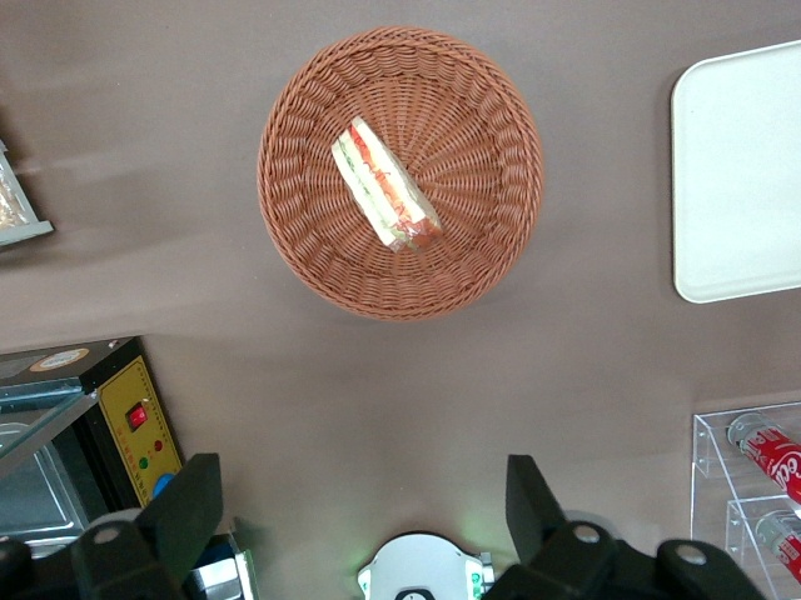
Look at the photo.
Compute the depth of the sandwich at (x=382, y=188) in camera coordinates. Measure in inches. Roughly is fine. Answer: roughly 18 in
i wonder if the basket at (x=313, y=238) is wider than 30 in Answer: no
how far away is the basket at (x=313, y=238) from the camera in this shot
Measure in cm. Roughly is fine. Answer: roughly 55 cm
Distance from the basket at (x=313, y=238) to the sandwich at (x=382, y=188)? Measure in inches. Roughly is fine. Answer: roughly 5 in
